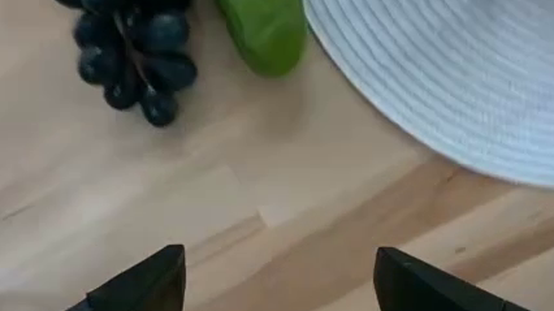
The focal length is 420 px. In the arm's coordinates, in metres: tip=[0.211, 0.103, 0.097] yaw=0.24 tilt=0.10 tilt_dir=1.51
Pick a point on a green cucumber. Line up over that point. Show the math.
Green cucumber: pixel (258, 8)
Going straight down, the gripper lands at: (264, 177)
Gap right in the image ~ -0.005 m
Gap up in the image ~ 0.076 m
Image right, in the arm's axes = (cos(yaw), sin(yaw)) = (cos(0.24), sin(0.24)) = (0.971, 0.238)
Image up, in the arm's axes = (-sin(yaw), cos(yaw)) = (-0.238, 0.971)
Move = gap right * image right + gap up * image up = -0.005 * (0.971, 0.238) + 0.076 * (-0.238, 0.971) = (-0.023, 0.073) m
Target = tip + move = (0.211, 0.103) + (-0.023, 0.073) = (0.188, 0.176) m
Distance to move = sqrt((-0.023)**2 + 0.073**2) = 0.077 m
Lined up to begin with (within 0.02 m)? 0.077 >= 0.02, so no
